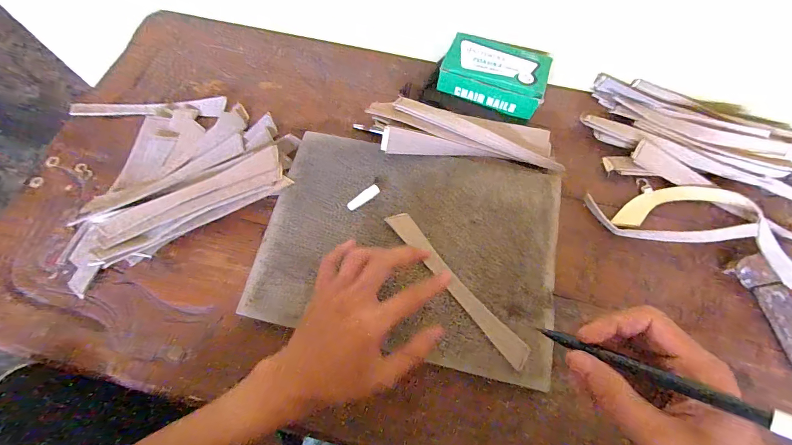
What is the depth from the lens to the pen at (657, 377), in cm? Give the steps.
Opposite edges: (543, 329), (791, 431)
Actual span parallel to the image plane ~ 15.0 cm
Span in the image = sqrt((791 - 543)**2 + (431 - 329)**2) = 268 px
Focal length ~ 350 px
Distance = focal length * actual span / span in the image = 350 * 15.0 / 268 = 19.6 cm
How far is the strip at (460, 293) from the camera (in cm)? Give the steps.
Opposite edges: (393, 215), (525, 362)
Actual span parallel to the image plane ~ 19.1 cm
Span in the image = sqrt((525 - 393)**2 + (362 - 215)**2) = 198 px
Distance = focal length * actual span / span in the image = 350 * 19.1 / 198 = 33.8 cm
